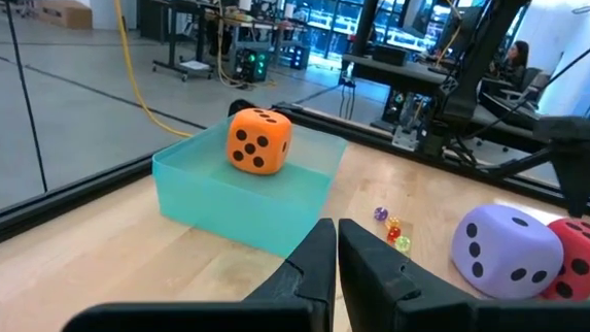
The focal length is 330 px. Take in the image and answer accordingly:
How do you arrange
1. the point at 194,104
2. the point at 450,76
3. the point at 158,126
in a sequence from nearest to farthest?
1. the point at 450,76
2. the point at 158,126
3. the point at 194,104

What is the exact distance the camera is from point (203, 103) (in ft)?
11.656

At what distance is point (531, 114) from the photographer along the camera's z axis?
1.010 metres

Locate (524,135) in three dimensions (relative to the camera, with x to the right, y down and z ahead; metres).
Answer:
(0.663, -0.088, 0.938)

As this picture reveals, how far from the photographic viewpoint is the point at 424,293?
2.33 inches

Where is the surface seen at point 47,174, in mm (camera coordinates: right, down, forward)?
(-1350, 48, 1844)

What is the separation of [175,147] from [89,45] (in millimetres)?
5558

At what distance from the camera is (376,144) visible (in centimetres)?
73.0

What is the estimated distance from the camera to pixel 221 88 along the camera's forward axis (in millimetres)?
4268

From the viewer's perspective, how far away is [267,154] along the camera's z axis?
0.484 meters

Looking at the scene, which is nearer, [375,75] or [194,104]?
[375,75]

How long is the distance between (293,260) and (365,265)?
16mm

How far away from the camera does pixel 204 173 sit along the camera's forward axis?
1.530 ft

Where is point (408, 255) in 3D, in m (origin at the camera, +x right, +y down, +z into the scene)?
(0.135, 0.106, 0.392)

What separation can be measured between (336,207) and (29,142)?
242.5cm

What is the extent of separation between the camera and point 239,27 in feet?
14.564

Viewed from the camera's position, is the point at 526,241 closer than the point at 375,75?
Yes

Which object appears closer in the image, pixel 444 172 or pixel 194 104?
pixel 444 172

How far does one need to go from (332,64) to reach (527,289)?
4.780 meters

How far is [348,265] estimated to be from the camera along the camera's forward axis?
0.086 meters

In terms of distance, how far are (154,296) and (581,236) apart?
42.3 centimetres

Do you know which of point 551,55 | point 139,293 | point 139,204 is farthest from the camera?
point 551,55

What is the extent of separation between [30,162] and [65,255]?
2.108 metres
